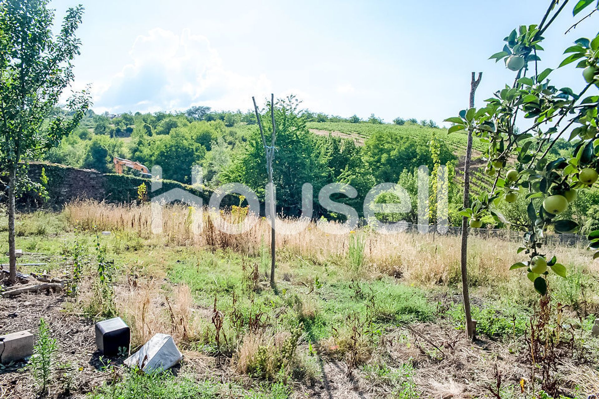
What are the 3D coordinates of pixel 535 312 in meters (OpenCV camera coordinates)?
(2.29, 1.10, 3.36)

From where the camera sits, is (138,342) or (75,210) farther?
(75,210)

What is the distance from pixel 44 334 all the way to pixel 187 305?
1296 millimetres

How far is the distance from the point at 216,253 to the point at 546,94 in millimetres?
6581

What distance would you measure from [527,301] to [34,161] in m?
15.2

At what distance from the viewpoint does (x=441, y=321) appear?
3.88 m

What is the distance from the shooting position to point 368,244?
6688 millimetres

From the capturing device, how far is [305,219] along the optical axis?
10.5 meters

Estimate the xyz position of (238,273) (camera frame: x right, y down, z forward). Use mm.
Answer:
(-977, 1178, 5520)

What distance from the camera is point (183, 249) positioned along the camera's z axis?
7051mm

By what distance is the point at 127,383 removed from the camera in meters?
2.29

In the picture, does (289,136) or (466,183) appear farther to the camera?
(289,136)

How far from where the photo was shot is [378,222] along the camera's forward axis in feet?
40.7

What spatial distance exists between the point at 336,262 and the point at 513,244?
13.5 feet

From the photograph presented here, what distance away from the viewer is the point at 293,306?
408cm

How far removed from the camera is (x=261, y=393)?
2424mm

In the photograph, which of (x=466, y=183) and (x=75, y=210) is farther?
(x=75, y=210)

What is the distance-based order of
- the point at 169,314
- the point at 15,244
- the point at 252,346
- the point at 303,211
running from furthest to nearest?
the point at 303,211, the point at 15,244, the point at 169,314, the point at 252,346

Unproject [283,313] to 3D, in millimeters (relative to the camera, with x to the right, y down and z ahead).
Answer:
(-183, 1278, 3879)

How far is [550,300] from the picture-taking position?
3967 mm

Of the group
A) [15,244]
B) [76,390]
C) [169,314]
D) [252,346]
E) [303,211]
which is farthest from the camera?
[303,211]

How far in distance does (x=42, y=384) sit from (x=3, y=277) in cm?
279

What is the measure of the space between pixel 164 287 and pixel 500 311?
423 centimetres
